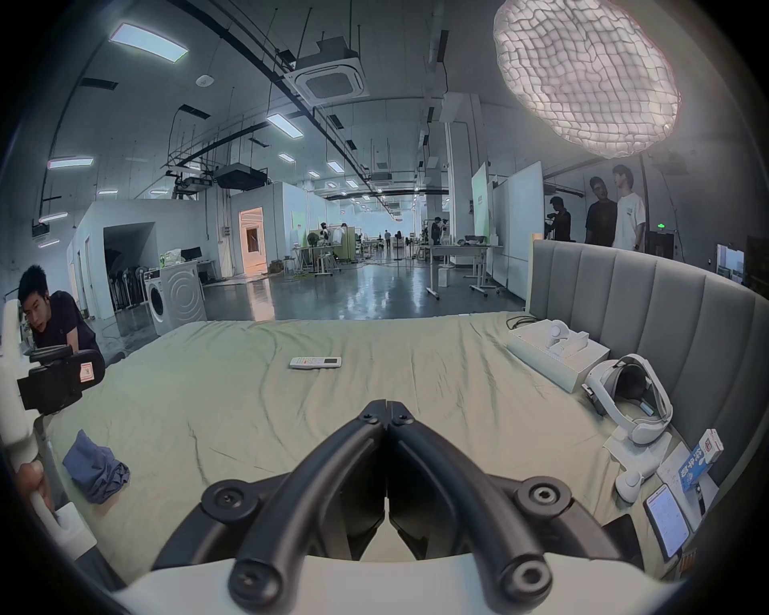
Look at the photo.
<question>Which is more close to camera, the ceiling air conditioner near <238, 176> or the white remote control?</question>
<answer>white remote control</answer>
